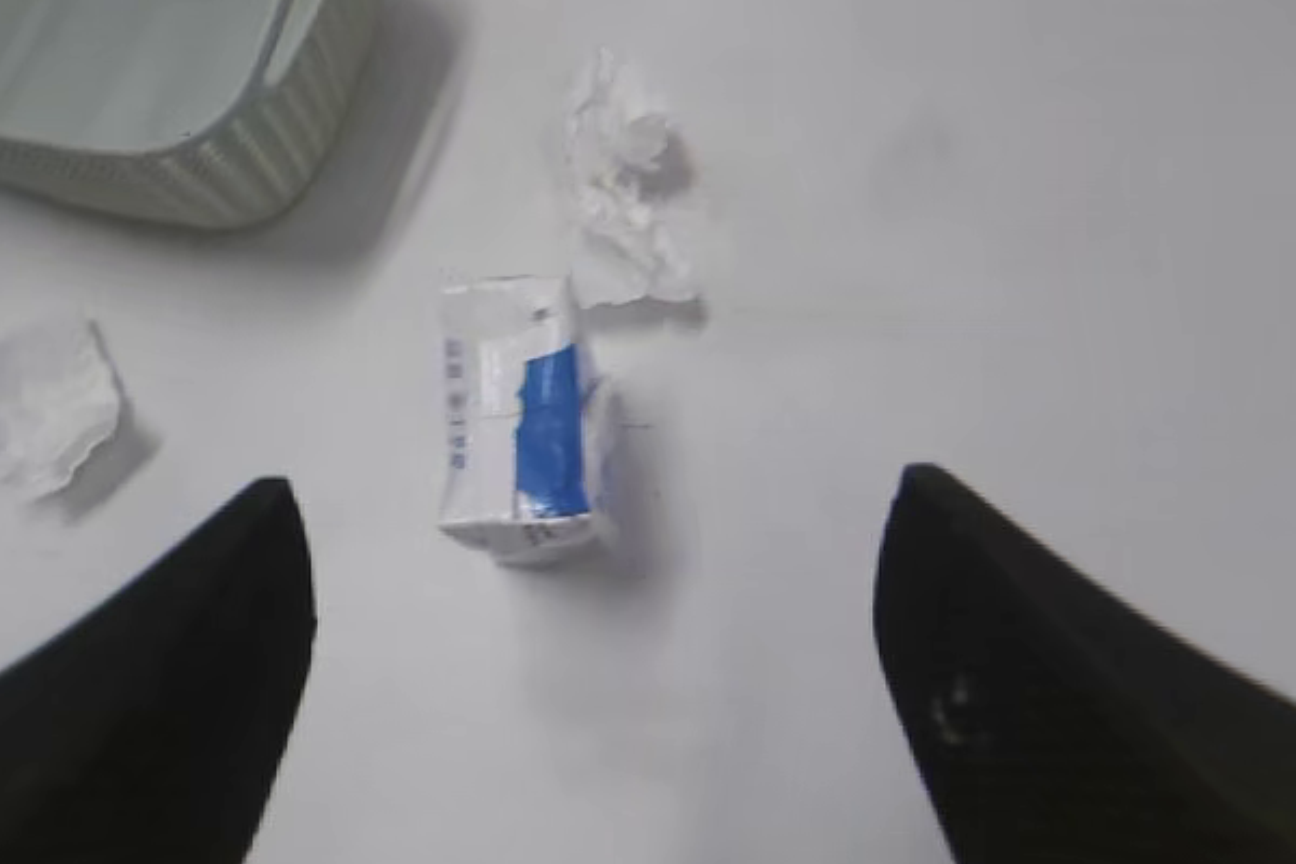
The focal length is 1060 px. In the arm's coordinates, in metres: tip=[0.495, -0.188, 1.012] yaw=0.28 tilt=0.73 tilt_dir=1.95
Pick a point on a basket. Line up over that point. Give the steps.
Basket: pixel (238, 165)
Spot straight below the gripper: (653, 626)
Error right in the picture: about -0.119 m
Error up in the picture: about 0.134 m
Picture right, in the arm's axes = (cos(yaw), sin(yaw)) = (cos(0.28), sin(0.28)) = (0.961, 0.276)
Picture up, in the arm's axes = (-sin(yaw), cos(yaw)) = (-0.276, 0.961)
Move = error right * picture right + error up * picture up = -0.119 * (0.961, 0.276) + 0.134 * (-0.276, 0.961) = (-0.151, 0.096) m
New position = tip + move = (0.495, -0.188) + (-0.151, 0.096) = (0.344, -0.092) m
Length of the move = sqrt((-0.151)^2 + 0.096^2) = 0.179 m
Lined up before the move (within 0.02 m)? 0.179 >= 0.02, so no
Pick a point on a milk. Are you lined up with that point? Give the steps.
Milk: pixel (521, 424)
Spot straight below the gripper: (653, 626)
Error right in the picture: about -0.026 m
Error up in the picture: about 0.043 m
Picture right, in the arm's axes = (cos(yaw), sin(yaw)) = (cos(0.28), sin(0.28)) = (0.961, 0.276)
Picture up, in the arm's axes = (-sin(yaw), cos(yaw)) = (-0.276, 0.961)
Move = error right * picture right + error up * picture up = -0.026 * (0.961, 0.276) + 0.043 * (-0.276, 0.961) = (-0.037, 0.034) m
New position = tip + move = (0.495, -0.188) + (-0.037, 0.034) = (0.458, -0.154) m
Length of the move = sqrt((-0.037)^2 + 0.034^2) = 0.050 m
Lined up (within 0.02 m)? 0.050 >= 0.02, so no
